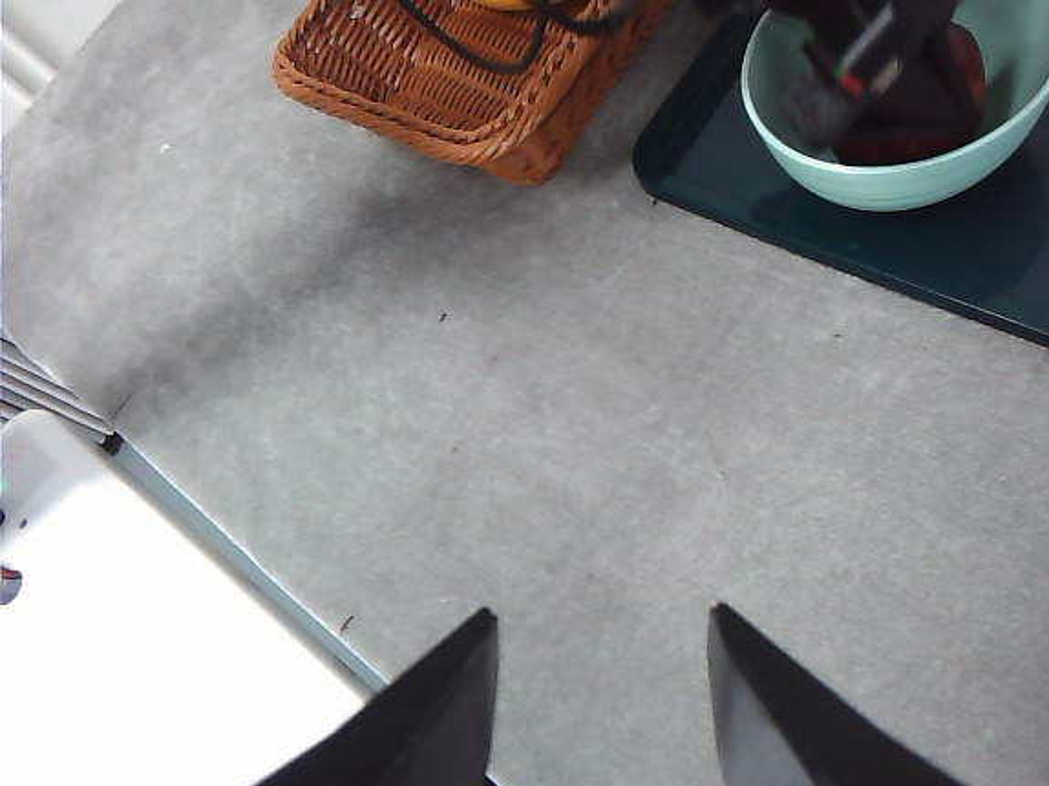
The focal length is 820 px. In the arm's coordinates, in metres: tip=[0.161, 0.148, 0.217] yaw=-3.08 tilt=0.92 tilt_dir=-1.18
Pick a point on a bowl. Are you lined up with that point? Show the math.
Bowl: at (905, 174)
Going straight down, the gripper lands at: (819, 767)
Gap right in the image ≈ 0.063 m
Gap up in the image ≈ 0.190 m
Image right, in the arm's axes = (cos(yaw), sin(yaw)) = (cos(-3.08), sin(-3.08)) = (-0.998, -0.062)
Image up, in the arm's axes = (-sin(yaw), cos(yaw)) = (0.062, -0.998)
Move = gap right × image right + gap up × image up = 0.063 × (-0.998, -0.062) + 0.190 × (0.062, -0.998) = (-0.051, -0.194) m
Goal = tip + move = (0.161, 0.148) + (-0.051, -0.194) = (0.110, -0.046) m
Length of the move = √((-0.051)² + (-0.194)²) = 0.201 m
Lined up (within 0.02 m)? 0.201 ≥ 0.02, so no
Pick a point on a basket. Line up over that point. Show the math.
Basket: at (439, 83)
Going straight down, the gripper lands at: (819, 767)
Gap right in the image ≈ -0.169 m
Gap up in the image ≈ 0.374 m
Image right, in the arm's axes = (cos(yaw), sin(yaw)) = (cos(-3.08), sin(-3.08)) = (-0.998, -0.062)
Image up, in the arm's axes = (-sin(yaw), cos(yaw)) = (0.062, -0.998)
Move = gap right × image right + gap up × image up = -0.169 × (-0.998, -0.062) + 0.374 × (0.062, -0.998) = (0.192, -0.363) m
Goal = tip + move = (0.161, 0.148) + (0.192, -0.363) = (0.353, -0.215) m
Length of the move = √(0.192² + (-0.363)²) = 0.411 m
Already lined up (within 0.02 m)? 0.411 ≥ 0.02, so no
